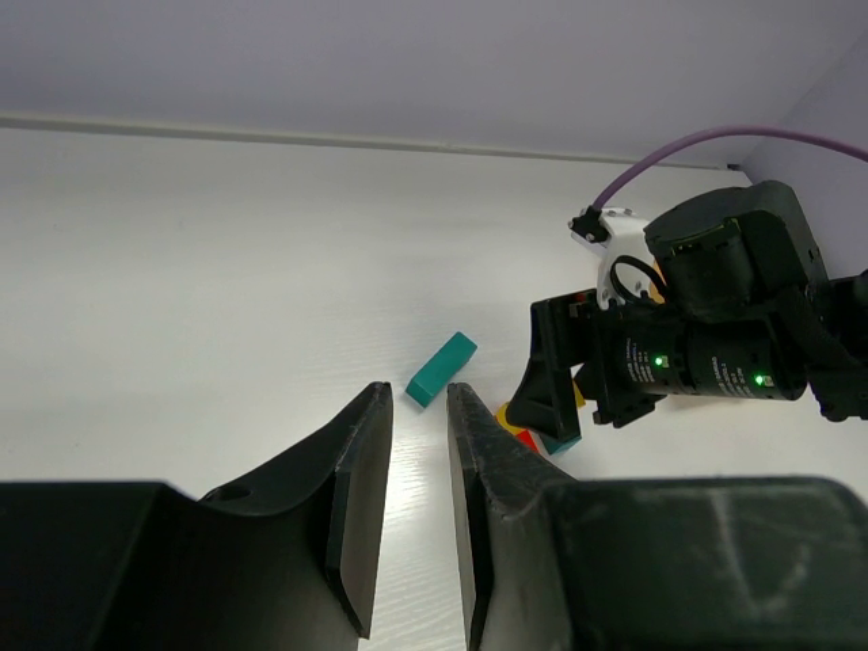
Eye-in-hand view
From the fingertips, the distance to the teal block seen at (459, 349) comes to 0.34 m.
